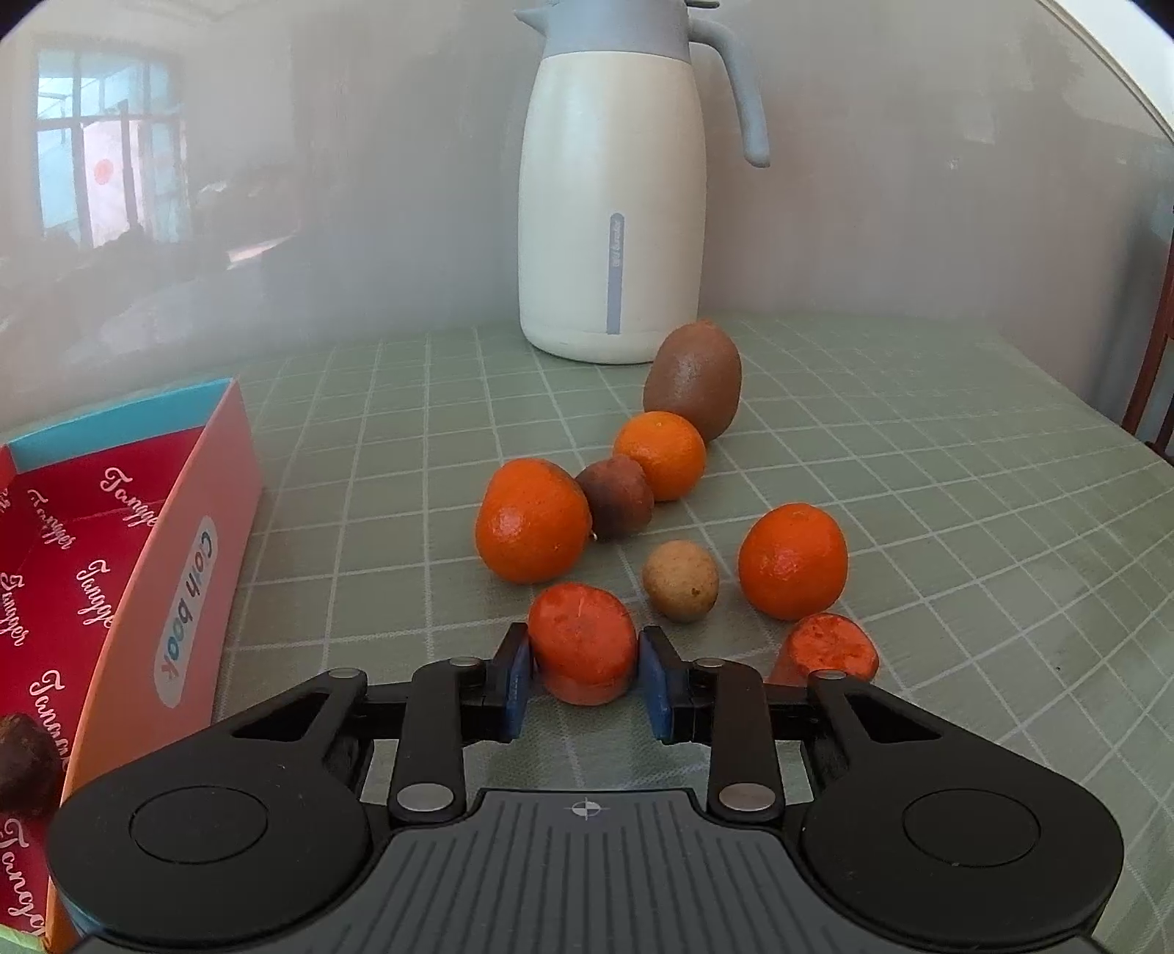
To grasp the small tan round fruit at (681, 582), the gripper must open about 26 millimeters.
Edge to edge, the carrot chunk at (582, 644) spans 27 millimeters.
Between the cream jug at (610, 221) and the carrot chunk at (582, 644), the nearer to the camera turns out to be the carrot chunk.
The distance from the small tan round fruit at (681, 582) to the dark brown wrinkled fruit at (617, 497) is 43 millimeters.
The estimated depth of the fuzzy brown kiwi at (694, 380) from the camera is 242 millimeters.
